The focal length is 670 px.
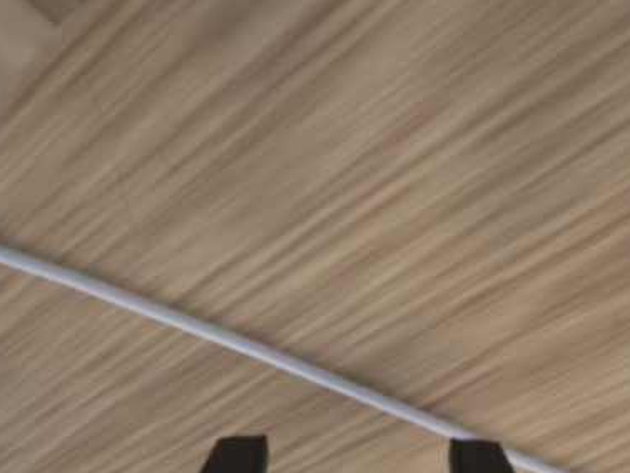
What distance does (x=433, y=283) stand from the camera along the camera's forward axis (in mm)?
144

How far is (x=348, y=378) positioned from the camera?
0.161 meters

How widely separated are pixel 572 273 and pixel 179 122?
0.284 ft

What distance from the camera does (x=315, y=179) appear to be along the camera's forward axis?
0.427 feet

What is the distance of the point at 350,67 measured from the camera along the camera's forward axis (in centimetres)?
11.7

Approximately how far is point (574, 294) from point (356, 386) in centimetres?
5.5

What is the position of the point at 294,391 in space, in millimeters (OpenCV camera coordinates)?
(-5, 38, 164)

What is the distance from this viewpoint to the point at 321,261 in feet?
0.464

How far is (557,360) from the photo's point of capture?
15.5cm

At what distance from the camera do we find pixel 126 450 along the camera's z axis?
0.589 ft

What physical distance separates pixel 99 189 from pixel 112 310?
3.1 cm

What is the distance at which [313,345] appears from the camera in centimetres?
15.5

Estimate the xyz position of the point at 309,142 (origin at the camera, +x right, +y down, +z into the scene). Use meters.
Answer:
(-0.001, -0.017, 0.126)

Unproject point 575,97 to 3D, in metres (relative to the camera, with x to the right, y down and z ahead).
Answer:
(0.047, -0.025, 0.118)

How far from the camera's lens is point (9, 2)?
0.092 m

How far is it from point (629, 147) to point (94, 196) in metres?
0.104

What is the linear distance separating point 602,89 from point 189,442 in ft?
0.429
